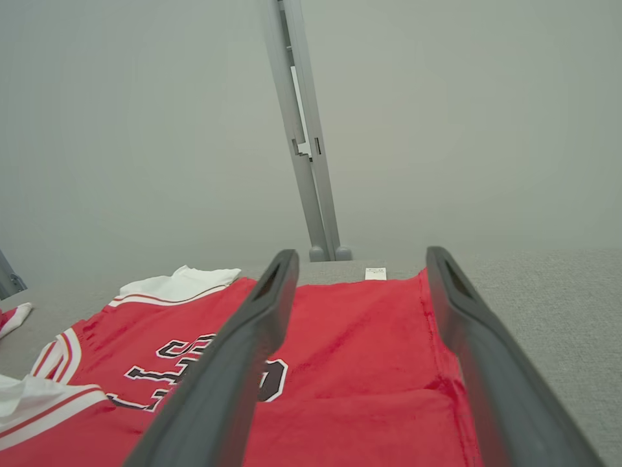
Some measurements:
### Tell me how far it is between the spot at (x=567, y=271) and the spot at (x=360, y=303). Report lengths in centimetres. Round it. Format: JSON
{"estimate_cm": 24}

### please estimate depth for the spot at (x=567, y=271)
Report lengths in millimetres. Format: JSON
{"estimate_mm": 337}

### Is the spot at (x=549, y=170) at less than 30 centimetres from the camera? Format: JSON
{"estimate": false}

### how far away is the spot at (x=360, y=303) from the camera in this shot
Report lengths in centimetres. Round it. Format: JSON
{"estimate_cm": 35}

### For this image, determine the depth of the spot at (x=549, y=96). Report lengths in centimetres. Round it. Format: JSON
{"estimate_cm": 55}

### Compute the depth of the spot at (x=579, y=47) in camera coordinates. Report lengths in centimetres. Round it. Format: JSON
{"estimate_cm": 51}

